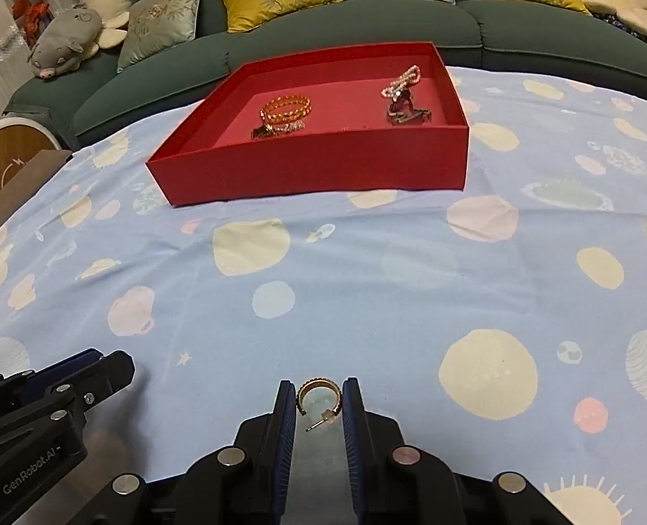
How far from the camera would you say the spot at pixel (555, 175) is? Use inches. Round it. Reply in plain English. From the lens, the spot at pixel (555, 175) is about 9 in away.
Which has more distance from the camera: the spot at pixel (427, 127) or the spot at pixel (276, 52)? Reply in plain English. Looking at the spot at pixel (276, 52) and the spot at pixel (427, 127), the one further back is the spot at pixel (276, 52).
the spot at pixel (418, 297) or the spot at pixel (94, 74) nearer to camera
Reply in plain English. When the spot at pixel (418, 297) and the spot at pixel (94, 74) are compared by distance to the camera, the closer is the spot at pixel (418, 297).
What's the camera's distance to the spot at pixel (519, 285)? Use inches. Round it. Reply in plain English. The distance between the lens and the spot at pixel (519, 285) is 7 in.
Depth to the spot at pixel (167, 49), please. Use inches. Round it. Reply in plain English. The spot at pixel (167, 49) has a depth from the camera of 43 in.
